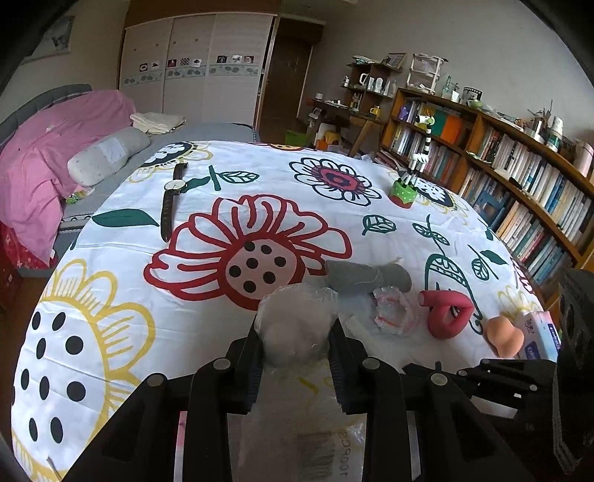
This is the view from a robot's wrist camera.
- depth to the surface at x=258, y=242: 8.7 in
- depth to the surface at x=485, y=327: 7.8 in
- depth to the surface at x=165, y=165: 12.2 in
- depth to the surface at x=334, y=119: 93.3 in
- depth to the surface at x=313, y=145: 102.7 in
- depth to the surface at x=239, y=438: 4.1 in
